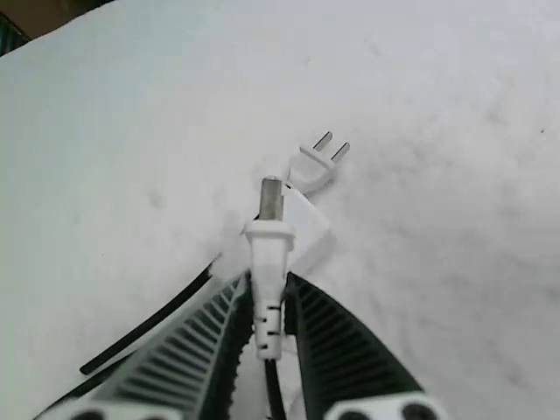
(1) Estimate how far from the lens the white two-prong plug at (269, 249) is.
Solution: 12.5 cm
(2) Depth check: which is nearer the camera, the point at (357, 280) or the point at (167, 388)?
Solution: the point at (167, 388)
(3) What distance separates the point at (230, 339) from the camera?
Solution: 9.7 cm
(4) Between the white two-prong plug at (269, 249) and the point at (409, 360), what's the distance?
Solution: 8.3 cm
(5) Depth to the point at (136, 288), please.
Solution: 21.5 cm
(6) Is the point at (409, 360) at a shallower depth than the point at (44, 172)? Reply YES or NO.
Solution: YES
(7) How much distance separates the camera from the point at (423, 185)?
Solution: 19.3 cm
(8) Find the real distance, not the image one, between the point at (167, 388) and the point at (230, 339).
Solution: 2.0 cm
